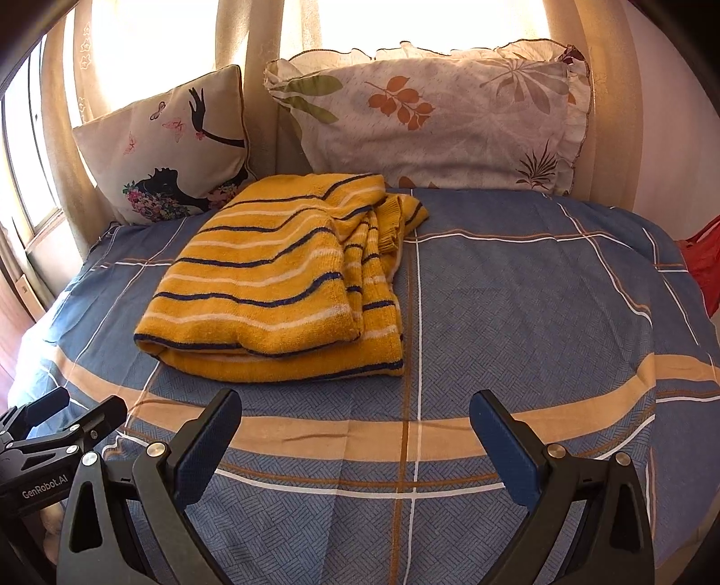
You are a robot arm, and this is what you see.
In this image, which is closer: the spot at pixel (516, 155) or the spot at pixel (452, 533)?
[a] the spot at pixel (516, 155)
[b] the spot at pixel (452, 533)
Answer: b
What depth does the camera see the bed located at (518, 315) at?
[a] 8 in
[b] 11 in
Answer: a
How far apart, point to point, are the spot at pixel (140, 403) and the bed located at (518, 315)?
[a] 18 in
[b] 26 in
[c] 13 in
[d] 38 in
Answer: c
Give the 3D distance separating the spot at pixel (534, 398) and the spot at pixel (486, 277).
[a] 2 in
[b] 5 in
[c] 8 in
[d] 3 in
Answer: b
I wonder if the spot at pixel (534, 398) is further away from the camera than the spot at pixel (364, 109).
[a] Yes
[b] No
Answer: b
